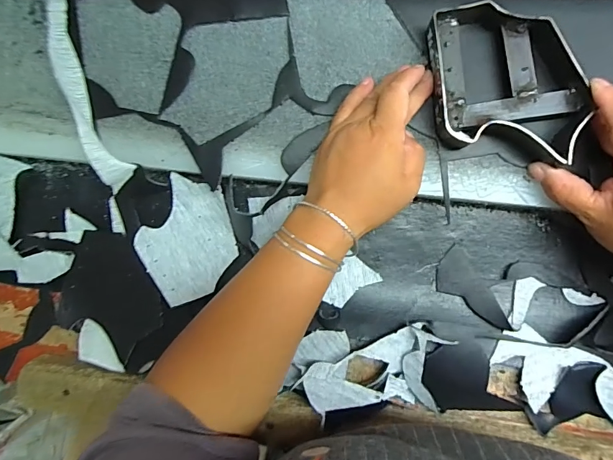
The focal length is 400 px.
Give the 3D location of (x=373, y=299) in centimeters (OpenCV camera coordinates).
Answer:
(6.3, 6.6, 38.1)

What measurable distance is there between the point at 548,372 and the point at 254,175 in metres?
0.312

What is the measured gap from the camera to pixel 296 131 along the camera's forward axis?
35.9cm

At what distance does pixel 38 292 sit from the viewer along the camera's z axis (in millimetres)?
411

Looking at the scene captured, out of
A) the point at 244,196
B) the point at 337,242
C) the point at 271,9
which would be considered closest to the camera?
the point at 337,242

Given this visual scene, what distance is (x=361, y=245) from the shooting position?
1.288 feet

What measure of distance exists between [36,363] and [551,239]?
0.495m

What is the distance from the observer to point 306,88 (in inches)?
14.04

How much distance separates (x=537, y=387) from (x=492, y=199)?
0.166 metres

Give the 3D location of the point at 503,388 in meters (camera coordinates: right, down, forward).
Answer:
(0.176, 0.142, 0.363)

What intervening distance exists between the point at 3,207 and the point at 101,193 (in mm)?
103

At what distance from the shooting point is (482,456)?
0.237 m

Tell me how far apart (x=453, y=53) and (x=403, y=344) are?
9.89 inches

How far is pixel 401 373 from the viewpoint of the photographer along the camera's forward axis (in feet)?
1.191

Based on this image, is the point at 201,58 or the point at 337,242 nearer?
the point at 337,242

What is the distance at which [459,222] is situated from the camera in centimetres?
38.1

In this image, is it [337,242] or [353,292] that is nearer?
[337,242]

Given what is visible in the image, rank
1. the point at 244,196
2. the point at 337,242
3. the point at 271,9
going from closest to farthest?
the point at 337,242
the point at 271,9
the point at 244,196

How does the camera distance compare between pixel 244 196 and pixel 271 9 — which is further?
pixel 244 196

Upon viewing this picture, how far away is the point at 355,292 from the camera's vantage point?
1.257 ft

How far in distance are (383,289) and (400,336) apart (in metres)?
0.047

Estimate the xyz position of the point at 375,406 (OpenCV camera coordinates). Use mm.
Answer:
(61, 154, 352)

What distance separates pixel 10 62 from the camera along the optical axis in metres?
0.384
